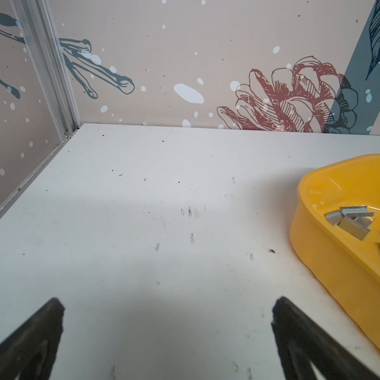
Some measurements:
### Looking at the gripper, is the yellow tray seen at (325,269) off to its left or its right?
right

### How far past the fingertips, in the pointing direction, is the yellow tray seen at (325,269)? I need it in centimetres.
6.9 centimeters

